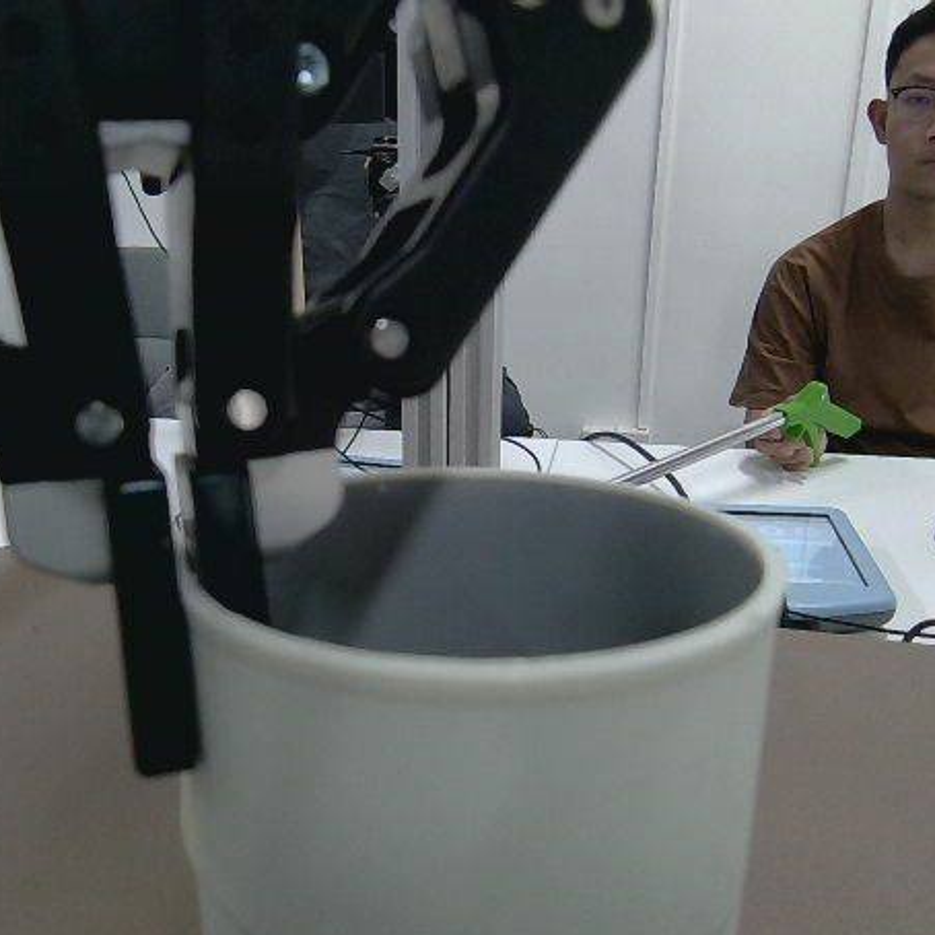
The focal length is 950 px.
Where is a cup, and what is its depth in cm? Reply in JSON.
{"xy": [478, 771], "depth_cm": 9.9}
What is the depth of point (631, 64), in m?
0.12
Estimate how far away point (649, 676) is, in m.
0.10
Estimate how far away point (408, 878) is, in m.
0.10
